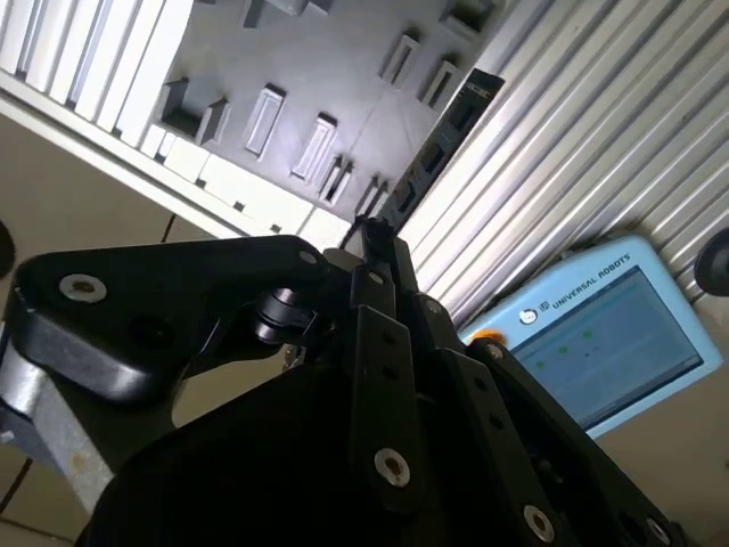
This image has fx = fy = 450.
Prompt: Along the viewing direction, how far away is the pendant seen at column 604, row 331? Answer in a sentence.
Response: That's 44.4 centimeters.

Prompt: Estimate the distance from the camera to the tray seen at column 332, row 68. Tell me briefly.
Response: Depth: 35.7 centimeters.

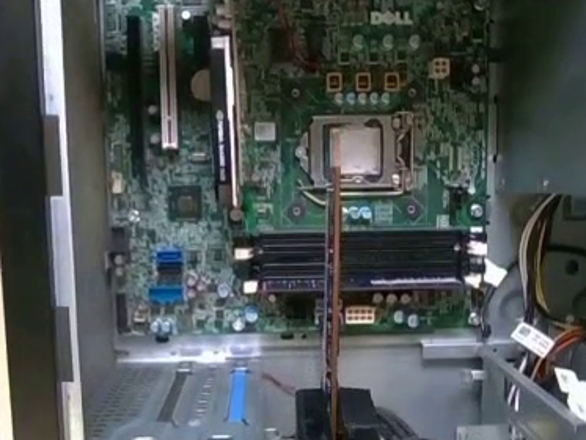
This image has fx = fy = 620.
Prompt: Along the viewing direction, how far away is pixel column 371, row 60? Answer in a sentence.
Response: That's 40.2 centimeters.

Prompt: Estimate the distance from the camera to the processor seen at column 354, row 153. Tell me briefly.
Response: Depth: 40.0 centimeters.

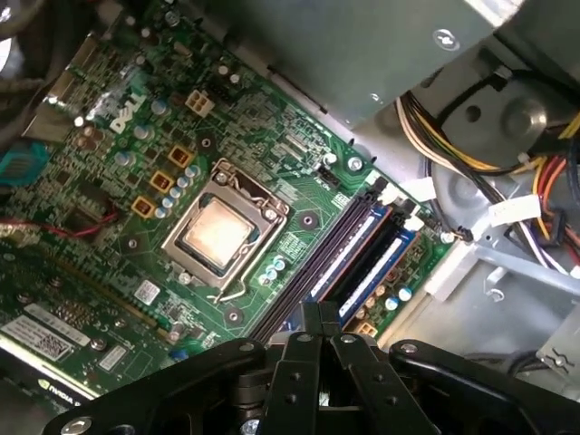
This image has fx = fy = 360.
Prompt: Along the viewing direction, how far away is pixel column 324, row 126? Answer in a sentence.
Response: That's 20.9 centimeters.

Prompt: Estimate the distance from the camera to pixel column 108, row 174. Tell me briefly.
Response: Depth: 20.9 centimeters.

